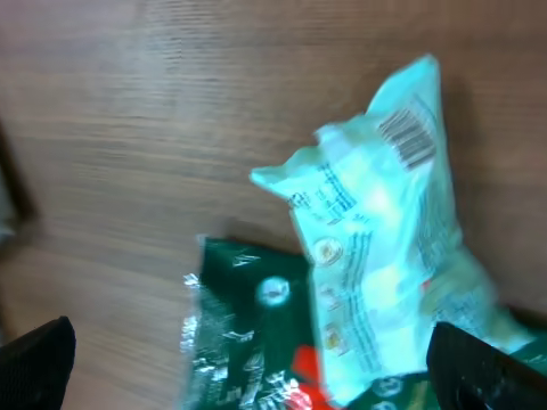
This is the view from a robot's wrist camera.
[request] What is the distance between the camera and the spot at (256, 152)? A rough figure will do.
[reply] The spot at (256, 152) sits 7 inches from the camera.
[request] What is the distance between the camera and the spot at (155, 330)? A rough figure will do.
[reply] The spot at (155, 330) sits 9 inches from the camera.
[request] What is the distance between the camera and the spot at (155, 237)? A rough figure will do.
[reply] The spot at (155, 237) sits 8 inches from the camera.
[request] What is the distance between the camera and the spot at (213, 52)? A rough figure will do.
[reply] The spot at (213, 52) sits 7 inches from the camera.
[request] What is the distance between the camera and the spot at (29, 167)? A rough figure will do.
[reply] The spot at (29, 167) sits 9 inches from the camera.
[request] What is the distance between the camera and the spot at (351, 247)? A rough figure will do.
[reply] The spot at (351, 247) sits 6 inches from the camera.
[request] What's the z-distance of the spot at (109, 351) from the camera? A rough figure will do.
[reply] The camera sees the spot at (109, 351) at a depth of 9 inches.
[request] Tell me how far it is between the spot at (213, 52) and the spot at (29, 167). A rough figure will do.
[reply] distance from the spot at (213, 52) to the spot at (29, 167) is roughly 6 inches
